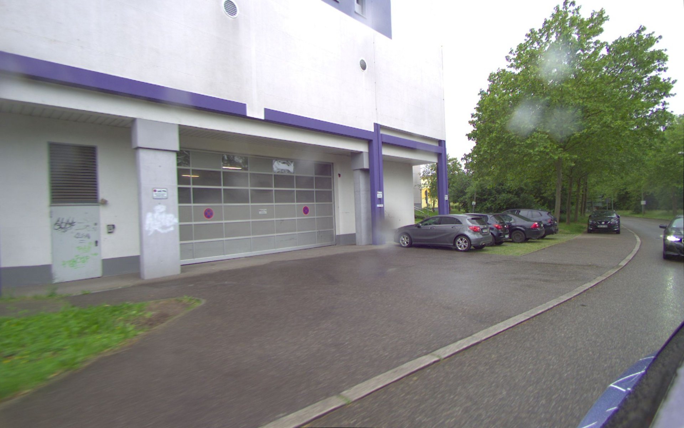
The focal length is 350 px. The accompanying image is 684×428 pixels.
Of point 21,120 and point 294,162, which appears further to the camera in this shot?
point 294,162

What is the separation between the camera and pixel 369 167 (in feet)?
56.6

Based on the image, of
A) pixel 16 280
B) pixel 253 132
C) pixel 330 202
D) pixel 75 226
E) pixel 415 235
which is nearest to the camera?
pixel 16 280

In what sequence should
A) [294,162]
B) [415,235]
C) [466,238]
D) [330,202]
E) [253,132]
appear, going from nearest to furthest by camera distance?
[253,132], [466,238], [415,235], [294,162], [330,202]

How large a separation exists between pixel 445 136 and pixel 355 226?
842 cm

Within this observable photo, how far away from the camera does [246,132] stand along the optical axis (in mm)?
12442

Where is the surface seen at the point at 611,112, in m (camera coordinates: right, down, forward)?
(15.45, -5.25, 19.91)

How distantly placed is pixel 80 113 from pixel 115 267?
4478 mm

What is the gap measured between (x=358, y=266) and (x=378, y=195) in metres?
7.04

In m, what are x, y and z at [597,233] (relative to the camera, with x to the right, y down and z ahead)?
(16.73, 1.44, 22.74)

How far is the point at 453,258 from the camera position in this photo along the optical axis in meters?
11.8

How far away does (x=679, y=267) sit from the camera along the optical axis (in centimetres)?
1003

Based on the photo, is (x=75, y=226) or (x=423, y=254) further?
(x=423, y=254)

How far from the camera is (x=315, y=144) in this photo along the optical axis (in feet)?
50.0

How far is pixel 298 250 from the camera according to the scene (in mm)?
16038

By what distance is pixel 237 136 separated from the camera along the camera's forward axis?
1355cm

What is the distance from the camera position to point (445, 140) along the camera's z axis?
22205mm

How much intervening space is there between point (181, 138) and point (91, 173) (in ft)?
9.91

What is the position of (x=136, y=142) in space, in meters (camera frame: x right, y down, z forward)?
(-5.63, -1.81, 9.94)

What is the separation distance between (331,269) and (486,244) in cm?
800

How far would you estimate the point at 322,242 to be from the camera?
17.8 meters

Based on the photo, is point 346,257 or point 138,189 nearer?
point 138,189

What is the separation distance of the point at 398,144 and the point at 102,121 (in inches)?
522
